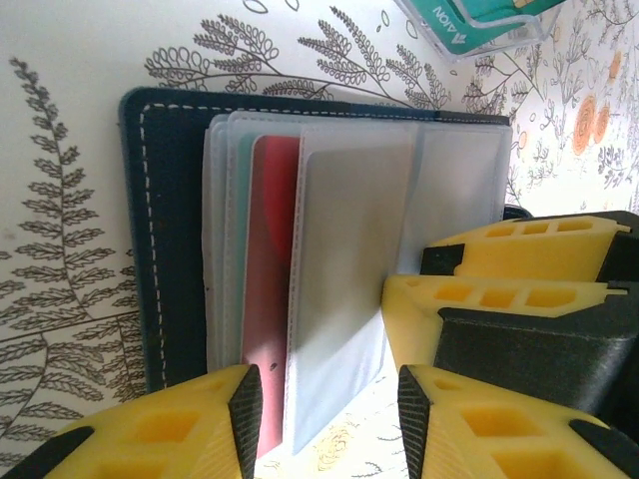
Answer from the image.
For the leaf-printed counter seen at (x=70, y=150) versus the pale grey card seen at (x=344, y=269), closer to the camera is the leaf-printed counter.
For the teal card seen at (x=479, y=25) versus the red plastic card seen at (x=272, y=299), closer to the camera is the red plastic card.
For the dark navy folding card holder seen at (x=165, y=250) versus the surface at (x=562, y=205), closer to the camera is the dark navy folding card holder seen at (x=165, y=250).
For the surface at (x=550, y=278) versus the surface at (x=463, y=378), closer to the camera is the surface at (x=463, y=378).
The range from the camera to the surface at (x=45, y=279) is 0.072 m.
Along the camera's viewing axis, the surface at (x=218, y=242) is 0.082 m out.
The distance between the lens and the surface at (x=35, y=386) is 0.075 m.
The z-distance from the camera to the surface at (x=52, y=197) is 0.069 m.
